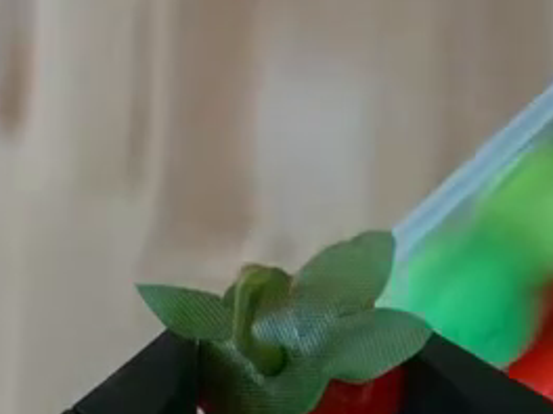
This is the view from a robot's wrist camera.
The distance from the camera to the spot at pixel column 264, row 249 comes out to 0.275 m.
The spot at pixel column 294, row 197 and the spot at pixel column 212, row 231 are 0.036 m apart.
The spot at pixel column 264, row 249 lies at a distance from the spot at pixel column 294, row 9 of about 0.102 m.
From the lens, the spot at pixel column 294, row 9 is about 0.290 m away.
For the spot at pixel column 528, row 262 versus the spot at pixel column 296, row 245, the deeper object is the spot at pixel column 296, row 245.
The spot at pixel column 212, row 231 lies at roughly 0.275 m from the camera.
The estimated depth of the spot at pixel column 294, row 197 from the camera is 0.279 m.
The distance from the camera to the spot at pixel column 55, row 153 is 0.272 m.
